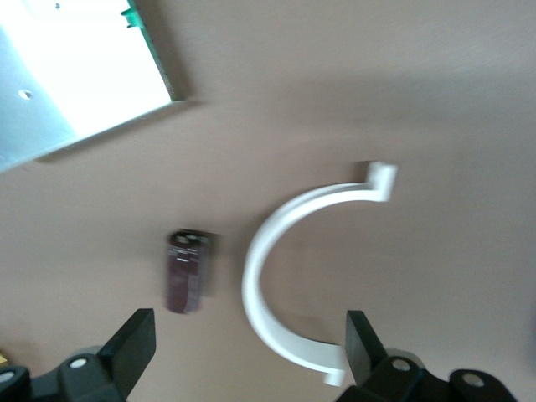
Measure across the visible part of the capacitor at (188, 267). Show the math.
Physical span ≈ 6.5 cm
Edges: (184, 313), (192, 230)
Apparent span = sqrt((192 - 184)^2 + (313 - 230)^2) = 83 px
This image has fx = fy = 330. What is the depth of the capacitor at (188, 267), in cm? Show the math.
Depth = focal length * physical span / apparent span = 330 * 6.5 / 83 = 25.8 cm
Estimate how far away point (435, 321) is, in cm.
28.7
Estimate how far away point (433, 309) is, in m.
0.28
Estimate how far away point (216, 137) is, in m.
0.23
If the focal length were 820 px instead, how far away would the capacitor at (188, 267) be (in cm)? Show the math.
Depth = focal length * physical span / apparent span = 820 * 6.5 / 83 = 64.2 cm
